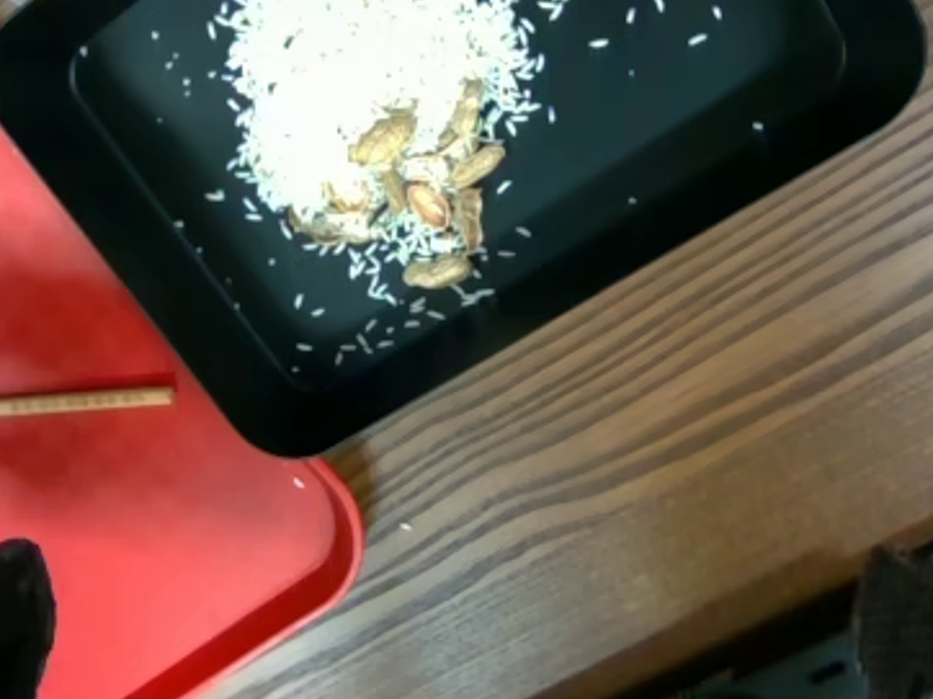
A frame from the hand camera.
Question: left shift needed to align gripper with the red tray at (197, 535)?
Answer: Yep

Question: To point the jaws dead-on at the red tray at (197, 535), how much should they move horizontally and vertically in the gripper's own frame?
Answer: Left by 4.6in, then down by 7.5in

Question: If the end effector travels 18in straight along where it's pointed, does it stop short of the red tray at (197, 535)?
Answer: Nope

